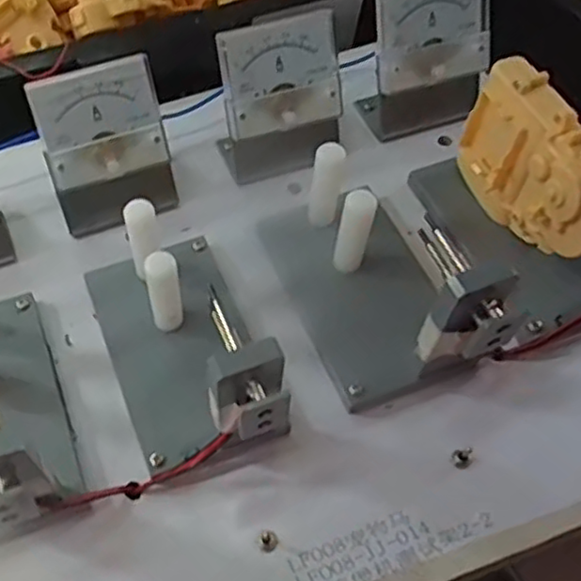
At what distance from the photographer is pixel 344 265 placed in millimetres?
357

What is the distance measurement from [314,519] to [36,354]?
0.159 meters

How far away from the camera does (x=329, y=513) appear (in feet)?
0.990

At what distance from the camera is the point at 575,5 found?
46.7 centimetres

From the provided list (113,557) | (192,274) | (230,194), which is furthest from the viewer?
(230,194)

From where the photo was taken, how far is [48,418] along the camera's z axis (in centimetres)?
31.3

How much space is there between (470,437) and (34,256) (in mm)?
248

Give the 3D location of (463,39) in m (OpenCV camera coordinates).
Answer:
(0.096, -0.141, 0.409)

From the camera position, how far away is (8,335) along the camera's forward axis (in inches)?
12.98

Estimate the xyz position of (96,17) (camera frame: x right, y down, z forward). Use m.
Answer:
(-0.130, -0.181, 0.447)

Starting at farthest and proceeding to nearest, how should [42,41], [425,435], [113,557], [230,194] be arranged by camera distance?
[42,41] > [230,194] > [425,435] > [113,557]

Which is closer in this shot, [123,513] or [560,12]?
[123,513]

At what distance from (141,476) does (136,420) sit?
2.6 centimetres

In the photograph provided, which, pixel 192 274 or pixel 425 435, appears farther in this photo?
pixel 192 274

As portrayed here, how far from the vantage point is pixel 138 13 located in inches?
18.36

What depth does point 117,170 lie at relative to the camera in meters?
0.358

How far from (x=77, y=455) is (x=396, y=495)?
14.9 cm

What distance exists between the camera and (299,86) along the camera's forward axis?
0.385 metres

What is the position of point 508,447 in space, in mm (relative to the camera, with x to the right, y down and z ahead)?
(100, 75, 328)

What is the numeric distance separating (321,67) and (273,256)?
10.7 cm

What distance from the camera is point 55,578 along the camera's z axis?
274 mm

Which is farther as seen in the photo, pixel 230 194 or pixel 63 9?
pixel 63 9

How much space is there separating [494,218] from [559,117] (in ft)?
0.236
